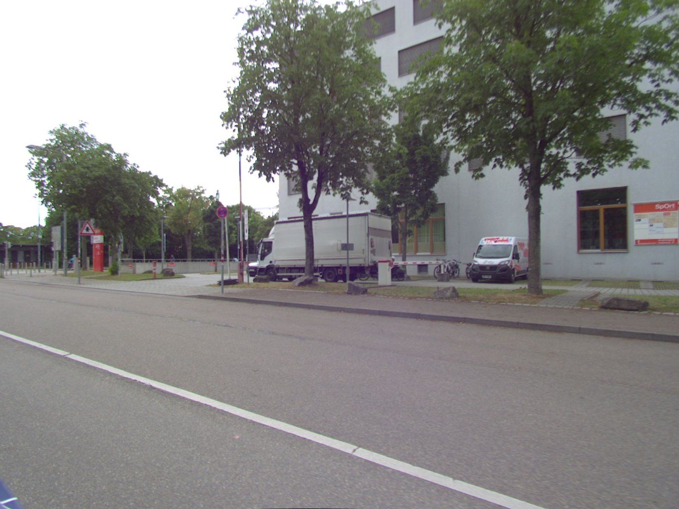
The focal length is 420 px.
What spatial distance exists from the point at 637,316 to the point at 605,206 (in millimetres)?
18262

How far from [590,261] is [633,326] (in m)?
19.1

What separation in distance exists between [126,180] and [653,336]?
2578cm

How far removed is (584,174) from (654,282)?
529 inches

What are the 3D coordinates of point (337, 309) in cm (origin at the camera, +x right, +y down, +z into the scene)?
(-7, 136, 1067)

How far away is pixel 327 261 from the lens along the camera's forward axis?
22.1 metres

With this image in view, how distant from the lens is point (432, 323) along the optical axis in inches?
354

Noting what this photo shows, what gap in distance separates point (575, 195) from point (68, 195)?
29.8 metres

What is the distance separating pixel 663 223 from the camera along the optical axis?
74.7 feet

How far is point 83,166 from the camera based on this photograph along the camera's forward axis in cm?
2443

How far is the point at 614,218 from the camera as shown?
2847 cm

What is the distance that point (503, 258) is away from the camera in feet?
73.1

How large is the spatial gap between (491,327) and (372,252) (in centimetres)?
1289

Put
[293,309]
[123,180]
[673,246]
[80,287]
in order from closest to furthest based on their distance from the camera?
1. [293,309]
2. [80,287]
3. [673,246]
4. [123,180]

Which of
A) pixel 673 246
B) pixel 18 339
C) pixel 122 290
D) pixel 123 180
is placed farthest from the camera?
pixel 123 180

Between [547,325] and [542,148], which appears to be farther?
[542,148]

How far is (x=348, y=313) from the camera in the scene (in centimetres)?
1042

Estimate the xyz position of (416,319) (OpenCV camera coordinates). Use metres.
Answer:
(1.65, 1.38, 9.37)

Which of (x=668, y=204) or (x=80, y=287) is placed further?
(x=668, y=204)

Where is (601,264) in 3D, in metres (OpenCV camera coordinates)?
(14.32, 0.54, 24.28)

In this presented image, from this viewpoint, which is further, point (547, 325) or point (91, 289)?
point (91, 289)

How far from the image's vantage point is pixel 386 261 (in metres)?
22.3

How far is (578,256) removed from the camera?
24.9 metres
